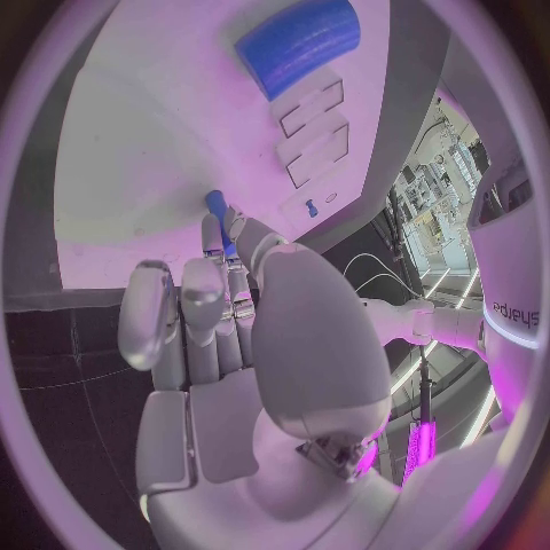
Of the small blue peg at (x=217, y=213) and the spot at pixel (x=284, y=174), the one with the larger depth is the spot at pixel (x=284, y=174).
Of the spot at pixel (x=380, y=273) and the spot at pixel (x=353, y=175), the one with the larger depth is the spot at pixel (x=380, y=273).
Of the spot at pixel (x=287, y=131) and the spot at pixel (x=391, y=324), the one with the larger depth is the spot at pixel (x=391, y=324).
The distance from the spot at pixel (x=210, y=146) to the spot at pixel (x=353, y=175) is 0.227 m.
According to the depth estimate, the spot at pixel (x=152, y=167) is 0.080 m from the camera.
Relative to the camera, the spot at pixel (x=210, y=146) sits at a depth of 0.094 m.
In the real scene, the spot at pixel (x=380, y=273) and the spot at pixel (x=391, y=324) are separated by 0.398 m, point to point.
